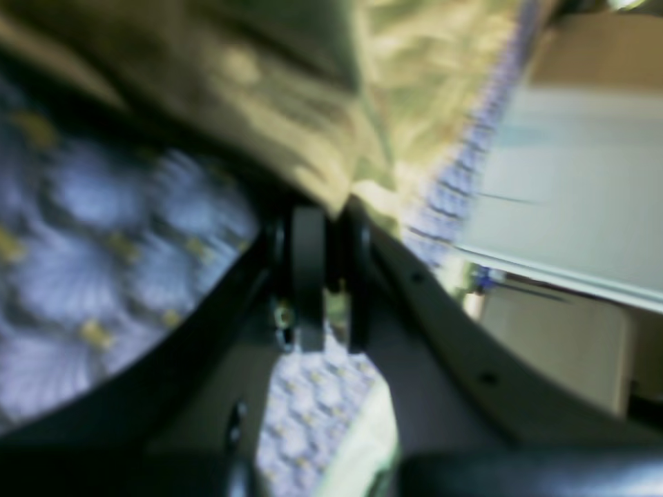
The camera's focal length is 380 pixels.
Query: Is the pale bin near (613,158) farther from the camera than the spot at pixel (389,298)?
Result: Yes
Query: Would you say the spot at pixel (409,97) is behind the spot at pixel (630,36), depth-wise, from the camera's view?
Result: No
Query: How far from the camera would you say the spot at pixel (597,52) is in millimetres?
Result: 662 mm
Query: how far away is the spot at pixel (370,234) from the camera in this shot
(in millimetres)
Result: 99 mm
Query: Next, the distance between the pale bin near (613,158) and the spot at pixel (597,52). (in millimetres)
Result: 279 mm
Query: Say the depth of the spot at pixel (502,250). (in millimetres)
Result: 459 mm
